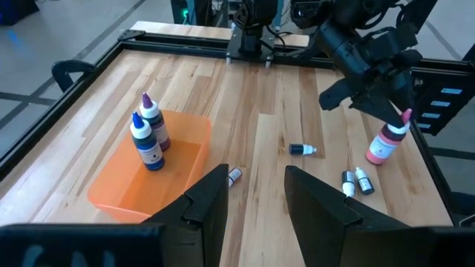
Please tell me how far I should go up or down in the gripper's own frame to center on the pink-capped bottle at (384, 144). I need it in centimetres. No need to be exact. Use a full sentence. For the arm to point straight at the pink-capped bottle at (384, 144), its up/down shift in the gripper frame is 10 cm down.
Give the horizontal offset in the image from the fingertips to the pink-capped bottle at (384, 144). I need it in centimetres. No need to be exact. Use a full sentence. The arm's lateral step to align the jaws with the pink-capped bottle at (384, 144) is 23 cm right.
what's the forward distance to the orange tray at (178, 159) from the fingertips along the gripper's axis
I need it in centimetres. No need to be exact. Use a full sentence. Looking down the gripper's axis, the fingertips are behind the orange tray at (178, 159) by 30 cm.
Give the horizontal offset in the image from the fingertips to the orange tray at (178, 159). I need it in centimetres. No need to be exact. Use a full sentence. The arm's lateral step to align the jaws with the orange tray at (178, 159) is 12 cm left.
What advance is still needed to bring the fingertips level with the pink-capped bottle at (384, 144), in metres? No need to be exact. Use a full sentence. The remaining forward travel before the fingers are even with the pink-capped bottle at (384, 144) is 0.28 m.
